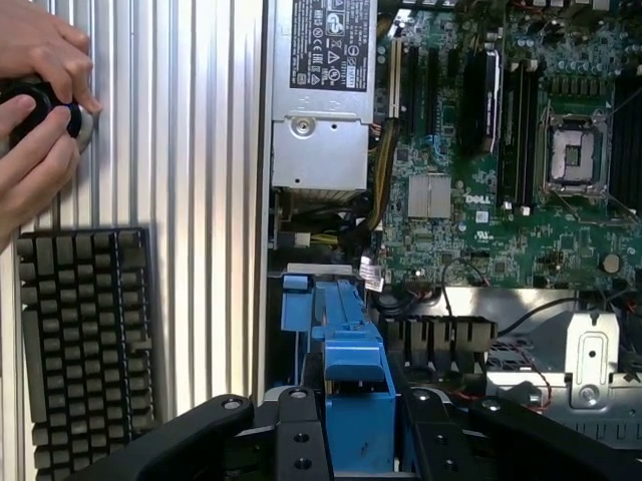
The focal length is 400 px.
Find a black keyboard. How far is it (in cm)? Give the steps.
Position in the image: (85, 296)
Opposite edges: (26, 357), (151, 350)
Size in the image = √((151 - 26)² + (357 - 350)²) = 125 px
Physical size ≈ 12.0 cm
Depth = focal length · physical size / size in the image = 400 · 12.0 / 125 = 38.4 cm
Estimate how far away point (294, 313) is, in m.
0.273
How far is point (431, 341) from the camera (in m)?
0.344
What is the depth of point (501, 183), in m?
0.411
